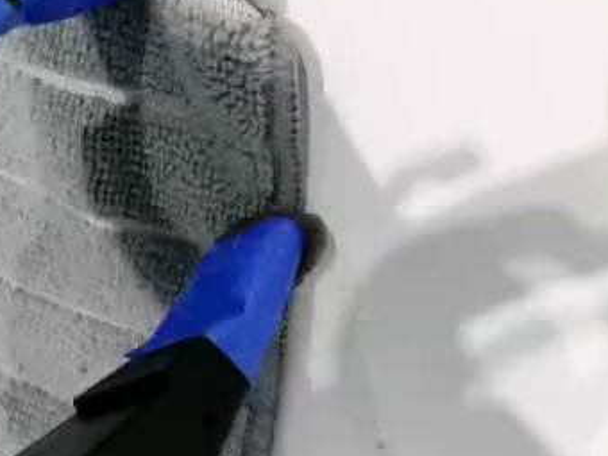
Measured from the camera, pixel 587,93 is 11.6 centimeters away.
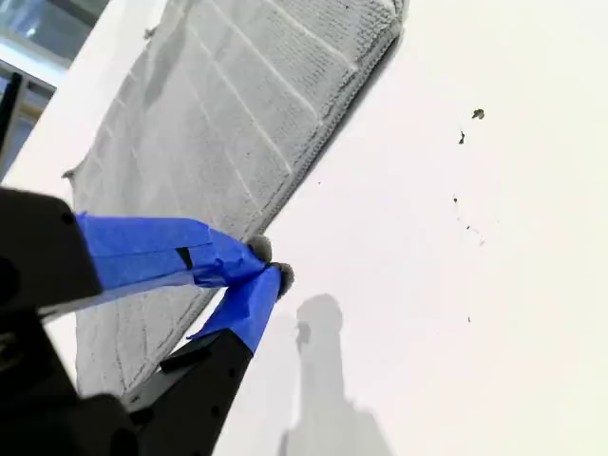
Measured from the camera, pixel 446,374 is 11.6 centimeters away.
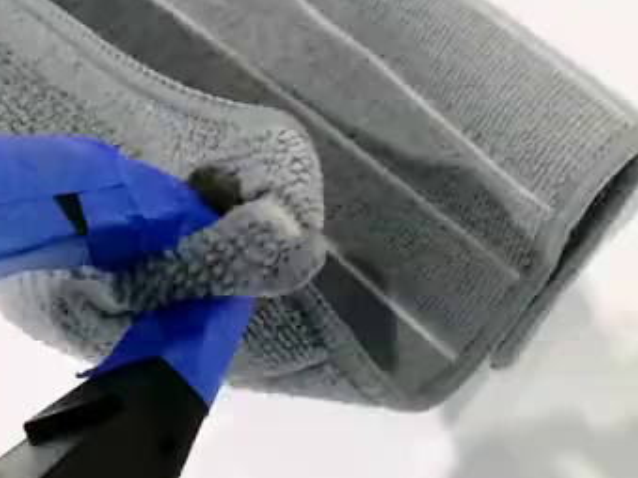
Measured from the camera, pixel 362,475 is 24.3 centimeters away.
